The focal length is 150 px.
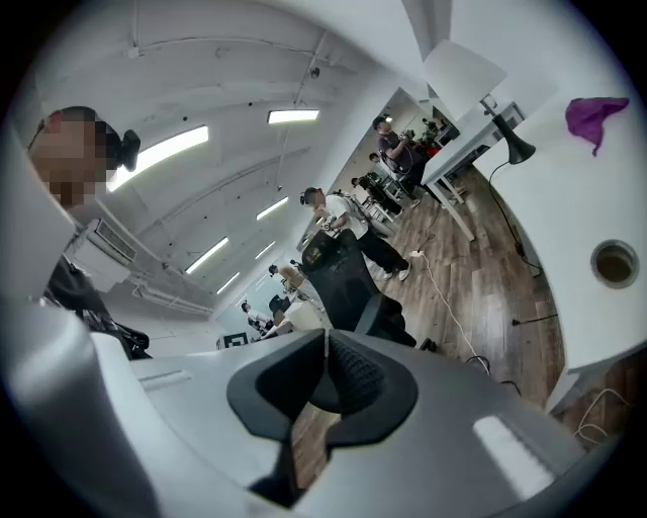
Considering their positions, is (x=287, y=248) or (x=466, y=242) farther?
(x=287, y=248)

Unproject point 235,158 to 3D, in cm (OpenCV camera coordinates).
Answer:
(-176.3, -185.1, 236.8)

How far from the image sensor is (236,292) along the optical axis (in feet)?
16.915

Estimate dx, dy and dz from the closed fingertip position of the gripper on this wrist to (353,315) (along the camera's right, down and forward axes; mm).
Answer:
(164, 311, 777)

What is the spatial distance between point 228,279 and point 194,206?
3.627 m

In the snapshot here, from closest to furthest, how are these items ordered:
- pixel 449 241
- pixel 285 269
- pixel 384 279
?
pixel 449 241
pixel 384 279
pixel 285 269

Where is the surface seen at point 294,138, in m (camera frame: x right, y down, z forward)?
(-0.792, -2.836, 3.127)

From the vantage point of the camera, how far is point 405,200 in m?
3.990

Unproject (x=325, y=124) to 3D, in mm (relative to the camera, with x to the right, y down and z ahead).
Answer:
(-62, -3347, 3225)

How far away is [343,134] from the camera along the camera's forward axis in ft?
10.493

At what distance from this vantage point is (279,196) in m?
4.776

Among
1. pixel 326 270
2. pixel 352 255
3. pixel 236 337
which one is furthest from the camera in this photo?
pixel 326 270

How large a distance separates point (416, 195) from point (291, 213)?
13.335 feet

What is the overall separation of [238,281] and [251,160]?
4.402 meters

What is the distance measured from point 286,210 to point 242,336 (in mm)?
5540

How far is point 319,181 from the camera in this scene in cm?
428.6

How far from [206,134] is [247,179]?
2099mm

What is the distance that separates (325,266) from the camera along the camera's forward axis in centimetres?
102.5

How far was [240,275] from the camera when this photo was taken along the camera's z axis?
546.4 cm

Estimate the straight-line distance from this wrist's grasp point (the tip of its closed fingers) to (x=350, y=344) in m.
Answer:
0.031

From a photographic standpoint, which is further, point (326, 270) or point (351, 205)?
point (351, 205)

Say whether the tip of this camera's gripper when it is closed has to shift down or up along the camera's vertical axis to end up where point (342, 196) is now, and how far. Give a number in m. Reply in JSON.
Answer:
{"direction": "up", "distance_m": 0.714}

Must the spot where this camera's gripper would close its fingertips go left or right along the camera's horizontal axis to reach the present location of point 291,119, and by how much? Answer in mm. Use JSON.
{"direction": "left", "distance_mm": 580}

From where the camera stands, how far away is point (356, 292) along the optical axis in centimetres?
85.7

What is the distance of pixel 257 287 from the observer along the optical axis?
5043 millimetres

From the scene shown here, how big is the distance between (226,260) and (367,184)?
18.089 feet

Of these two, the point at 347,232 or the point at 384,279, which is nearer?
the point at 347,232
